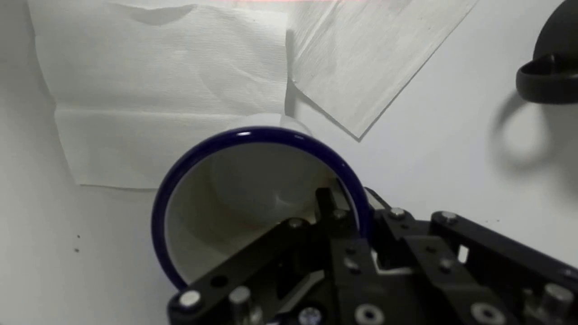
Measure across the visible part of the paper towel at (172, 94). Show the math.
Actual size ≈ 19.4 cm
Edge pixels: (52, 94), (285, 94)
Size in pixels = 285 - 52 = 233 px
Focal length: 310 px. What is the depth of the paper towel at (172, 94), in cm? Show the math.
Distance = focal length × actual size / size in pixels = 310 × 19.4 / 233 = 25.8 cm
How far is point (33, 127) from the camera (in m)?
0.270
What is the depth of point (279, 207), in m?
0.211
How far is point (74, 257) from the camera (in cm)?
32.5
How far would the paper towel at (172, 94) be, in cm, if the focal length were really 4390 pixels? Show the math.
Distance = focal length × actual size / size in pixels = 4390 × 19.4 / 233 = 365.5 cm
